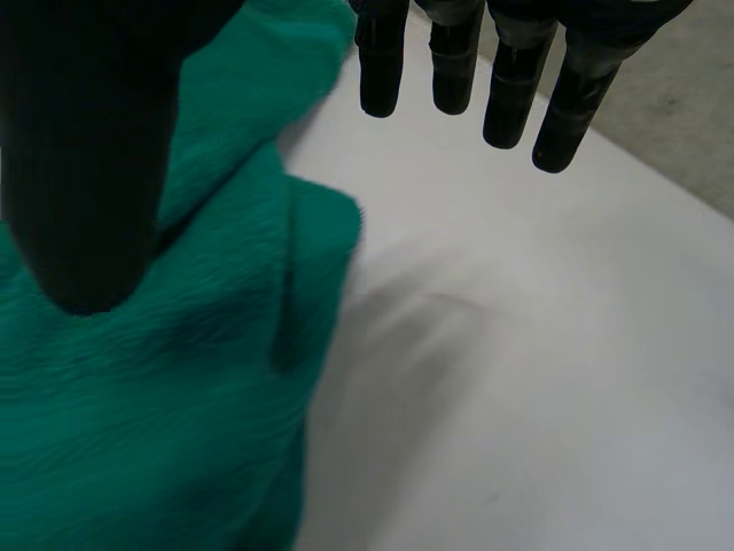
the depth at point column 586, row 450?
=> approx. 24.2 cm
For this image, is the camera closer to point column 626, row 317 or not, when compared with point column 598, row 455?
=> no
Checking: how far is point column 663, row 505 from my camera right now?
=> approx. 23.4 cm
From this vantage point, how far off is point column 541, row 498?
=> approx. 21.3 cm
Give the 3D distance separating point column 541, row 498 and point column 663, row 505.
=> approx. 7.6 cm
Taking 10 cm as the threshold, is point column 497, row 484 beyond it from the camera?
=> yes
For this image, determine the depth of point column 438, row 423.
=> approx. 22.3 cm
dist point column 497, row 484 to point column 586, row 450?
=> approx. 6.6 cm
